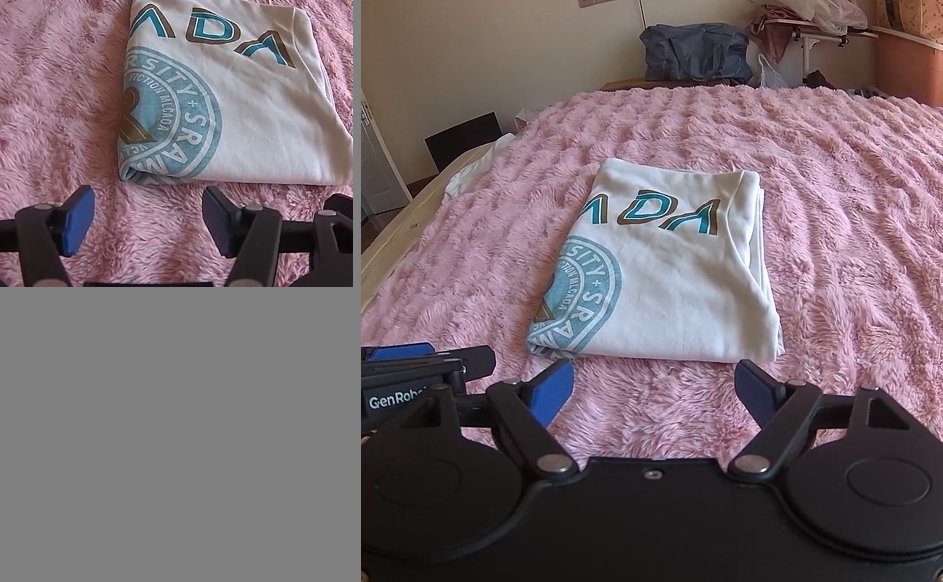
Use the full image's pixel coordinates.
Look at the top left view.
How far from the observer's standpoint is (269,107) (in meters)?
0.328

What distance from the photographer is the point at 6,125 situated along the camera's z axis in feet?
0.947

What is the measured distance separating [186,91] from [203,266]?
0.168m

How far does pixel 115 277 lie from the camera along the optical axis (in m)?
0.238

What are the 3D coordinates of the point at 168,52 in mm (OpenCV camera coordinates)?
(-8, -102, 365)

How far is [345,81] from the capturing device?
422 mm

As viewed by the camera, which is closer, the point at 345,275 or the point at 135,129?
the point at 345,275

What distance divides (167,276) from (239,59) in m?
0.244

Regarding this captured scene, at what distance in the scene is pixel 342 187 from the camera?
0.306m

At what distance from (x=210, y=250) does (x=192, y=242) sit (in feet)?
0.053

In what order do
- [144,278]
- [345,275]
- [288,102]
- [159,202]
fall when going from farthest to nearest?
[288,102] > [159,202] > [144,278] > [345,275]

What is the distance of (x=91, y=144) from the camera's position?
0.308 m

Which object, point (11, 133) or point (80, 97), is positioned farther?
point (80, 97)

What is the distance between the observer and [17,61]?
35.6cm

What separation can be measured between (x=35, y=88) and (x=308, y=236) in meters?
0.319

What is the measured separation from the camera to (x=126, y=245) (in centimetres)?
25.3

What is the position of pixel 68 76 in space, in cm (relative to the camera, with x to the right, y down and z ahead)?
(-12.1, -7.5, 35.8)
